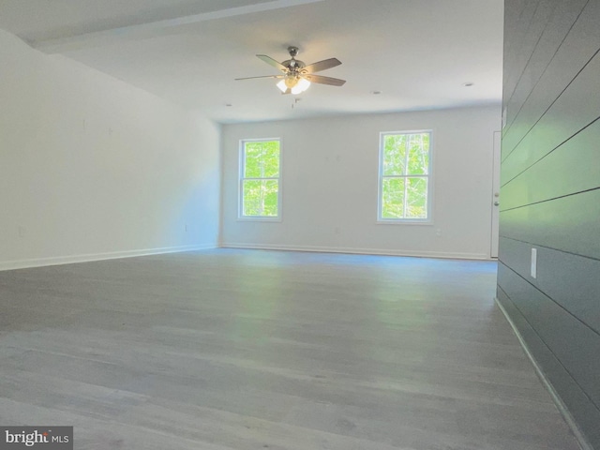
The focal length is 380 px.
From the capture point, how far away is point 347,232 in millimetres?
7535

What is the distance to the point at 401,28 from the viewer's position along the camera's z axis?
12.9ft

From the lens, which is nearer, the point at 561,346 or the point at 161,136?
the point at 561,346

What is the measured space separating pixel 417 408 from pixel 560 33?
54.4 inches

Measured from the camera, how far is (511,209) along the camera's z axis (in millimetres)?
2414

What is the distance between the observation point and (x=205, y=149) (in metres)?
7.77

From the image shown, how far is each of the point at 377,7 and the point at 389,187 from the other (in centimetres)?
414

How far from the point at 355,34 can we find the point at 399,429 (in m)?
4.00

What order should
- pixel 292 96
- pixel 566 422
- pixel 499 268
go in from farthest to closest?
1. pixel 292 96
2. pixel 499 268
3. pixel 566 422

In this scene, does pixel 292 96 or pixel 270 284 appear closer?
pixel 270 284

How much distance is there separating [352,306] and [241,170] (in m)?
6.18

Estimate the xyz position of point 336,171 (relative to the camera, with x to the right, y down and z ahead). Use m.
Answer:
(0.73, -1.09, 7.59)

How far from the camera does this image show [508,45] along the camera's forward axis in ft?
8.83

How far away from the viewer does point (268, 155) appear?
811 cm

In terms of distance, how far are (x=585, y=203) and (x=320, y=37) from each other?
3.69 m

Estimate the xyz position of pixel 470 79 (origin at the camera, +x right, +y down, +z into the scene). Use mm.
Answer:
(2398, -2055, 5297)

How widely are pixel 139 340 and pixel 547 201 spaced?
188 cm

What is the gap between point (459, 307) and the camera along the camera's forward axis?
8.75 ft

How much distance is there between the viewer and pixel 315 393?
1.26 meters

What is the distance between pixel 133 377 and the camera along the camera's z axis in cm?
136

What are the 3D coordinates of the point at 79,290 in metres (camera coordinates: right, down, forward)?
(-1.78, 0.52, 3.03)

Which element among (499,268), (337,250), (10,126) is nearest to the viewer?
(499,268)

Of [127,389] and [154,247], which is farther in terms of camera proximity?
[154,247]
